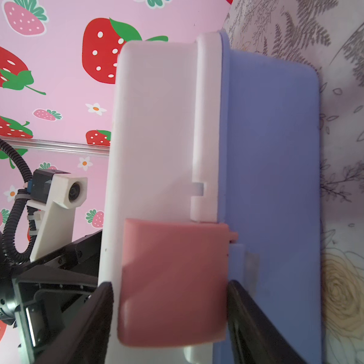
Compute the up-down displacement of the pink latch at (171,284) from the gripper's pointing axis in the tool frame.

In the tool frame, the up-or-down offset from the tool line to the pink latch at (171,284) is 0.8 cm up.

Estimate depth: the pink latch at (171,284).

As far as I can tell, the pink latch at (171,284) is 8.9 cm from the camera.

